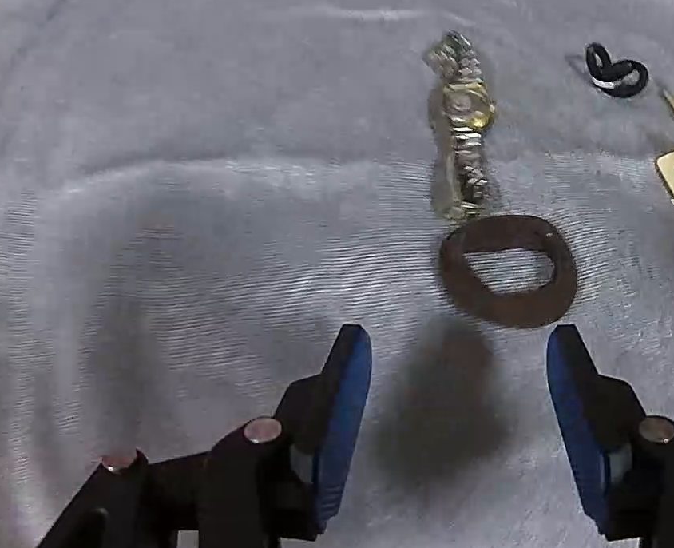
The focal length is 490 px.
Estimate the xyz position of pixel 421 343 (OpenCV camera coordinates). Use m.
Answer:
(0.026, 0.022, 0.153)

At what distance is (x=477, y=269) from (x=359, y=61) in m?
0.123

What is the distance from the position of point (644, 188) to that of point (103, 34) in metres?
0.304

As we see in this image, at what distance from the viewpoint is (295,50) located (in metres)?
0.228

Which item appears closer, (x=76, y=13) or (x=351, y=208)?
(x=351, y=208)

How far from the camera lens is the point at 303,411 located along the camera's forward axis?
0.294ft

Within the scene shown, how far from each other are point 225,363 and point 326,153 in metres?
0.091

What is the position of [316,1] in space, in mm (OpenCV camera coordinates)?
(-18, -154, 252)

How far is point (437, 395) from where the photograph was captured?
145 millimetres

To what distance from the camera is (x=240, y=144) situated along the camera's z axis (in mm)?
196

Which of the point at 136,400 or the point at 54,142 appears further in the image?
the point at 54,142

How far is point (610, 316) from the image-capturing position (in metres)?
0.154

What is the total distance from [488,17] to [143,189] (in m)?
0.209

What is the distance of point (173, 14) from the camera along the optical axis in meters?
0.251

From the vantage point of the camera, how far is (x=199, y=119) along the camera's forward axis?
204 millimetres

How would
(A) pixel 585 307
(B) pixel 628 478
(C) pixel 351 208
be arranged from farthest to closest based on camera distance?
1. (C) pixel 351 208
2. (A) pixel 585 307
3. (B) pixel 628 478

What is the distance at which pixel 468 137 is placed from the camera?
7.50 inches

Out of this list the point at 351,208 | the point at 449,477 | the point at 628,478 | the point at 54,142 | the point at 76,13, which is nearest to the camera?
the point at 628,478

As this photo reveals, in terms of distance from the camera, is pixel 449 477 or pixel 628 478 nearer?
pixel 628 478

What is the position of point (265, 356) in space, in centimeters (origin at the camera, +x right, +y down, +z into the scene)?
(-2.3, 2.6, 15.3)

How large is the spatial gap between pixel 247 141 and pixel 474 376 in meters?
0.127

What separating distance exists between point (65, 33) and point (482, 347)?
0.294 metres

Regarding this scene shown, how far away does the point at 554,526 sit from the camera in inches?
4.84
